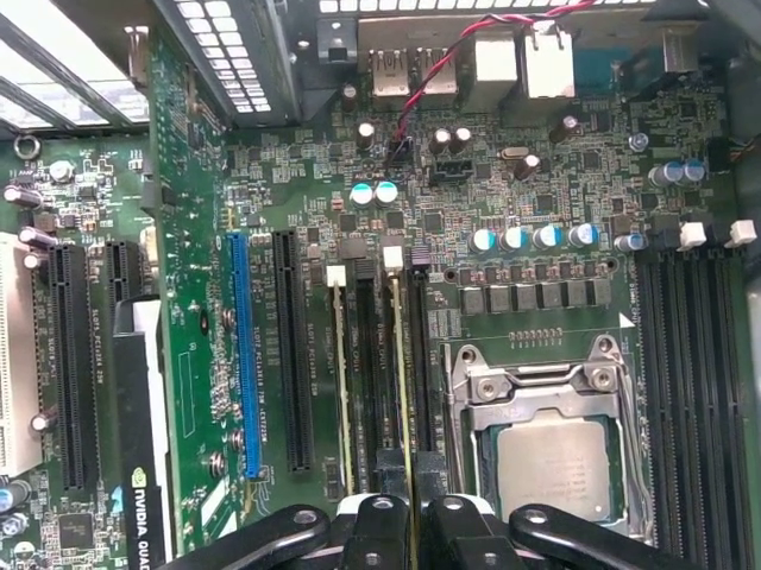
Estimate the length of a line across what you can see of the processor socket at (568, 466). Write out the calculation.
True span ≈ 4.4 cm
Endpoints: (497, 466), (608, 466)
Span in pixels = 608 - 497 = 111 px
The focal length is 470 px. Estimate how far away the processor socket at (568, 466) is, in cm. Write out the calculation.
Distance from the camera = focal length * true span / span in pixels = 470 * 4.4 / 111 = 18.6 cm
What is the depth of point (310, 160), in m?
0.185
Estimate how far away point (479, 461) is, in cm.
18.1
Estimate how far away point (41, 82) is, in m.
0.142
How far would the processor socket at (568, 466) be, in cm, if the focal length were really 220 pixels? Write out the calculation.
Distance from the camera = focal length * true span / span in pixels = 220 * 4.4 / 111 = 8.7 cm
